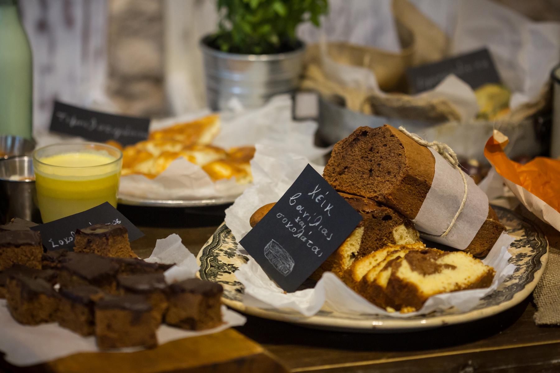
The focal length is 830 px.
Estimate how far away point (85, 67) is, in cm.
140.3
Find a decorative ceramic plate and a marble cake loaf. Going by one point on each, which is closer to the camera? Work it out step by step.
Decorative ceramic plate: pixel (326, 318), depth ~ 70.3 cm
Marble cake loaf: pixel (395, 177), depth ~ 78.3 cm
Depths: 70.3 < 78.3
Closer: decorative ceramic plate
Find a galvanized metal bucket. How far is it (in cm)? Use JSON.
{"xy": [249, 75], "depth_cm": 119.2}
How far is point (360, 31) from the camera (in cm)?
146.1
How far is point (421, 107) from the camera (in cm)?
104.8
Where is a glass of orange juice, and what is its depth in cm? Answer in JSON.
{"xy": [75, 177], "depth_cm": 83.5}
